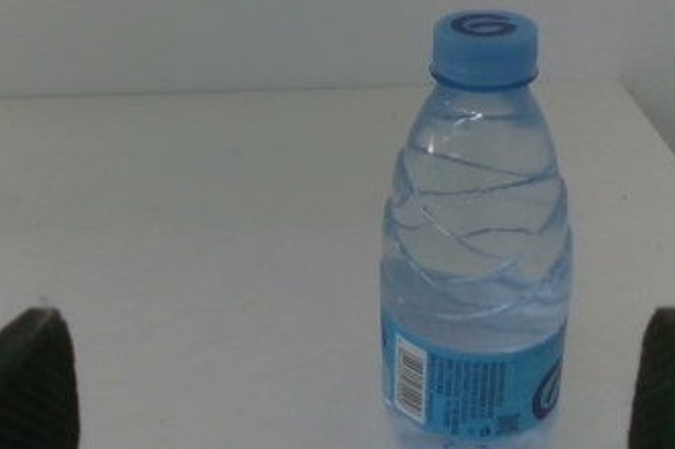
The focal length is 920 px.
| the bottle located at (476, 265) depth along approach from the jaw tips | 5.9 in. |
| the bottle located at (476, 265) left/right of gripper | Right. |
